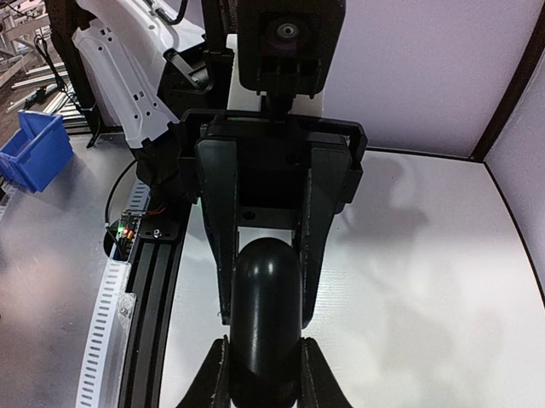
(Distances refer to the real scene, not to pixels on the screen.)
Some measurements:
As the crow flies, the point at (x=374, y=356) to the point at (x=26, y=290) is 590 mm.
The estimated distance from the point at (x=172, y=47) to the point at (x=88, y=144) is 521 mm.
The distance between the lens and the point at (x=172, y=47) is 232 mm.
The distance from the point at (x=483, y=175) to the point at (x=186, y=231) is 712 mm.
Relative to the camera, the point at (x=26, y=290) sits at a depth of 389 mm.
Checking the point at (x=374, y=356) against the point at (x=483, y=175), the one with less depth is the point at (x=374, y=356).
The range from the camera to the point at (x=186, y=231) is 485 mm.
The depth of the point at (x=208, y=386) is 64 mm.
